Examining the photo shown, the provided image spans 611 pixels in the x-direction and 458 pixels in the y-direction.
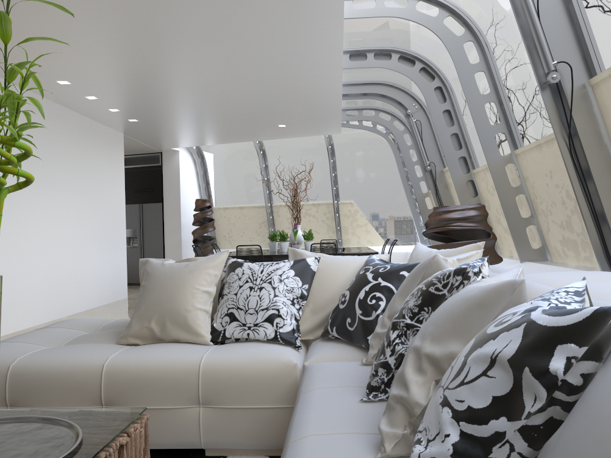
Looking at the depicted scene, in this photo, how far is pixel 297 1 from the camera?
14.2ft

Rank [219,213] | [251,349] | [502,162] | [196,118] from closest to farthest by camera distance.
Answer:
1. [251,349]
2. [502,162]
3. [196,118]
4. [219,213]

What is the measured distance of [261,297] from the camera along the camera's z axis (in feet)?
9.23

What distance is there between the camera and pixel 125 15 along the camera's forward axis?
451 centimetres

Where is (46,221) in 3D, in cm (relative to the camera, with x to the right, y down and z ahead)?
(-335, -9, 698)

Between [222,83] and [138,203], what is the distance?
19.9 ft

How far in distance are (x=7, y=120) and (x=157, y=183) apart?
18.3 ft

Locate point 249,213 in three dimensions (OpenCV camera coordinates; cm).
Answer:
(-130, -35, 1243)

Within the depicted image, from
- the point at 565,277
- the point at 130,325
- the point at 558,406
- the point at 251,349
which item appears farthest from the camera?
the point at 130,325

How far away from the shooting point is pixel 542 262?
15.5 ft

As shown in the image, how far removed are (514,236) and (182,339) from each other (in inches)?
131

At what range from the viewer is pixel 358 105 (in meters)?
9.40

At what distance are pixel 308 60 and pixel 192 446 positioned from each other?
440 centimetres

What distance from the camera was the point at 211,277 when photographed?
297cm

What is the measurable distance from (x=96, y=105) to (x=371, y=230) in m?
6.30

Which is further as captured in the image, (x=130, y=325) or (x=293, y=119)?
(x=293, y=119)

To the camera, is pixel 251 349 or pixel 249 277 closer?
pixel 251 349

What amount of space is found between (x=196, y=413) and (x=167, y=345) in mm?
441

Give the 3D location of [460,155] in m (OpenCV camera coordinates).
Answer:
(1.85, -0.87, 6.47)

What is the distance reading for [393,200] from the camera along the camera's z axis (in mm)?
11468

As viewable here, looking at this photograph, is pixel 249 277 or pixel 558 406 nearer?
pixel 558 406

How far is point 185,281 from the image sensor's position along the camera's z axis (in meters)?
2.92

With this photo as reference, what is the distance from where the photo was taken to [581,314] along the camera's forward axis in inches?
32.5
